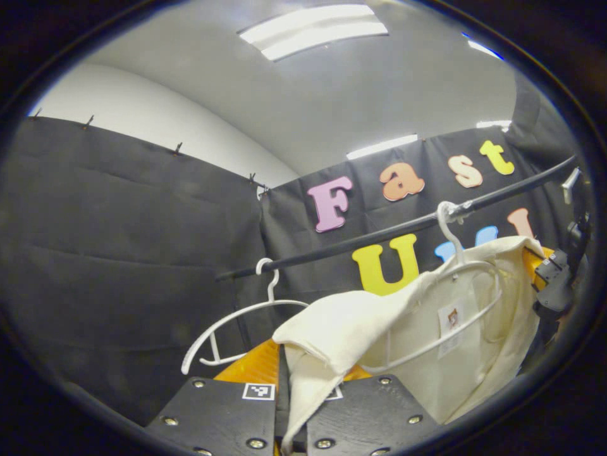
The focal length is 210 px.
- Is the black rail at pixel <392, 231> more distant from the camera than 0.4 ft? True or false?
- true
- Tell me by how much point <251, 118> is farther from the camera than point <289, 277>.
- 2.8 ft
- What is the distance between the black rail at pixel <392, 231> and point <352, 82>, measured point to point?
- 7.0 ft
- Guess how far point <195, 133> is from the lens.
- 4.7 ft
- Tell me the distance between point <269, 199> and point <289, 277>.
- 2.2 ft
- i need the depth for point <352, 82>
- 5.0 ft
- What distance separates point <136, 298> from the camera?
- 1.8 ft
